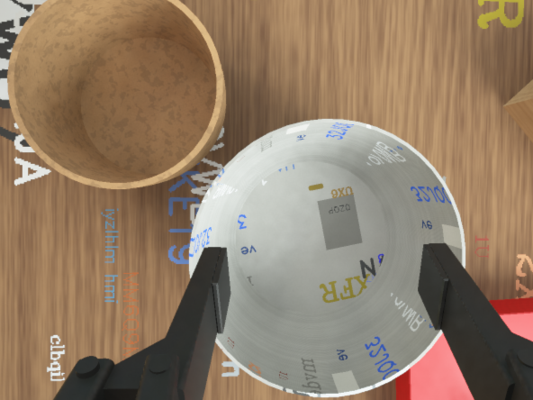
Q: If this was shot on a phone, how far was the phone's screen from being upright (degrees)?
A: 86 degrees.
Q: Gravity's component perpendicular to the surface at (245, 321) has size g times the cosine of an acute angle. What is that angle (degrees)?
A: 74 degrees.
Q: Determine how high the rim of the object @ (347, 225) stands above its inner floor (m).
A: 0.05 m.
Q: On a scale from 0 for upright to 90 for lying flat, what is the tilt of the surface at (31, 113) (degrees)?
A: 1 degree.
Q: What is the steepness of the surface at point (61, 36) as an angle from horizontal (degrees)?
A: 88 degrees.
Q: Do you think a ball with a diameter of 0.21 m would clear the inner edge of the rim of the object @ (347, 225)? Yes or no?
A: No.
